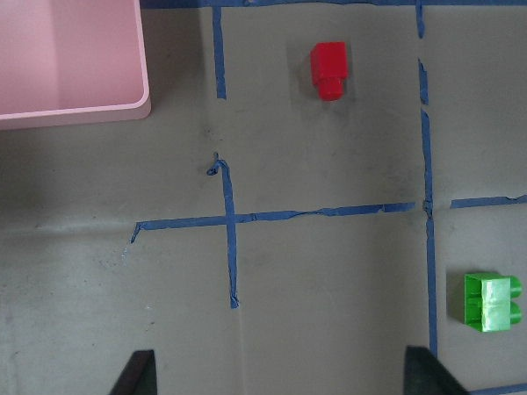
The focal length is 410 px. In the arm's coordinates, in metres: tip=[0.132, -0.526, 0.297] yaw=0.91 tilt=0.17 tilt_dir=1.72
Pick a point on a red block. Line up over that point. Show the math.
Red block: pixel (328, 71)
Where the gripper would land: (228, 265)
Error right in the picture ≈ 0.109 m
Error up in the picture ≈ 0.207 m
Picture right, in the arm's axes = (cos(yaw), sin(yaw)) = (cos(0.91), sin(0.91)) = (0.614, 0.790)
Picture up, in the arm's axes = (-sin(yaw), cos(yaw)) = (-0.790, 0.614)
Move = error right × picture right + error up × picture up = 0.109 × (0.614, 0.790) + 0.207 × (-0.790, 0.614) = (-0.097, 0.213) m
New position = tip + move = (0.132, -0.526) + (-0.097, 0.213) = (0.035, -0.313) m
Distance to move = √((-0.097)² + 0.213²) = 0.234 m
Lined up to begin with (within 0.02 m)? 0.234 ≥ 0.02, so no
